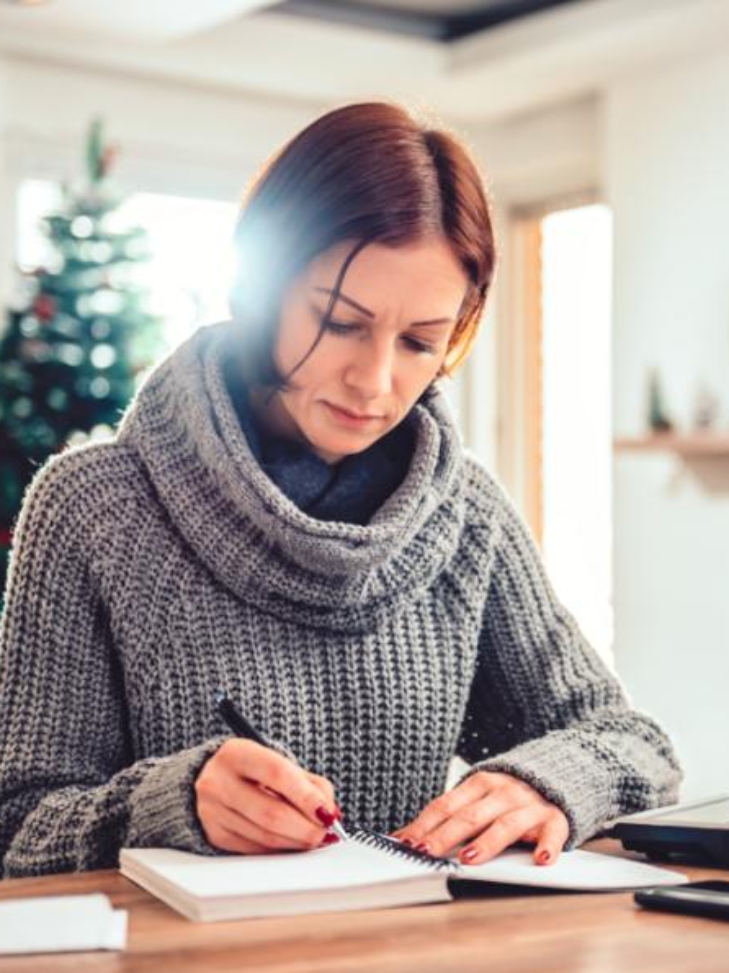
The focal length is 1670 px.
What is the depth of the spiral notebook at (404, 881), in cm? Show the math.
Endpoints: (139, 888), (671, 870)
Real span ~ 33.5 cm
Span in the image = sqrt((671 - 139)**2 + (888 - 870)**2) = 532 px
Depth = focal length * real span / span in the image = 1670 * 33.5 / 532 = 105.2 cm
